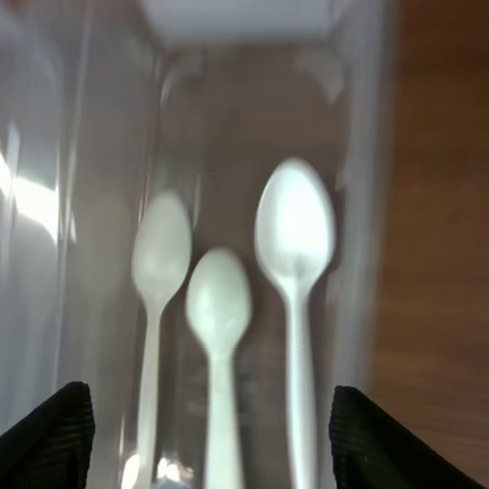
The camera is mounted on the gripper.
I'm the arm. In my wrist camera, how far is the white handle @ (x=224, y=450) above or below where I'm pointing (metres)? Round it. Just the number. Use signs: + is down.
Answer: +0.13
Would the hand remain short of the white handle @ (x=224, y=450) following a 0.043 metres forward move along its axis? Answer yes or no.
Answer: yes
